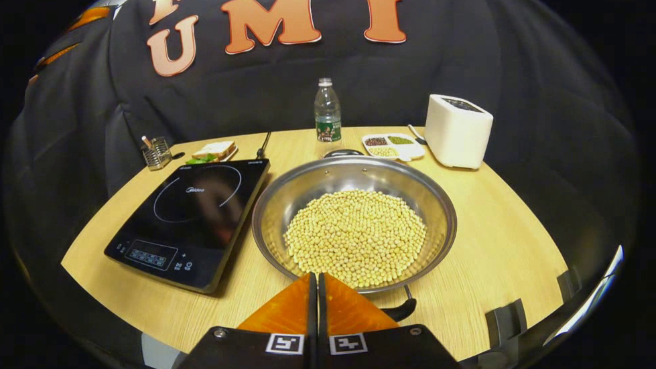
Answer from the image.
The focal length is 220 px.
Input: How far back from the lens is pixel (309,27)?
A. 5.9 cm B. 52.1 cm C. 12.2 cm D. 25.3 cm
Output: B
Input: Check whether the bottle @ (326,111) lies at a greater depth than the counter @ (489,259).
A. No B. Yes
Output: B
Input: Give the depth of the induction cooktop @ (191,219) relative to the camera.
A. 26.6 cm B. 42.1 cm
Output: A
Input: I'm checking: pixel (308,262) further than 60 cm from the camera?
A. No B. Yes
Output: A
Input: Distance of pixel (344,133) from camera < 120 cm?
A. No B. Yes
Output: B
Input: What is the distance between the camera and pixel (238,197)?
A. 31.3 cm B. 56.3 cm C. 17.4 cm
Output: A
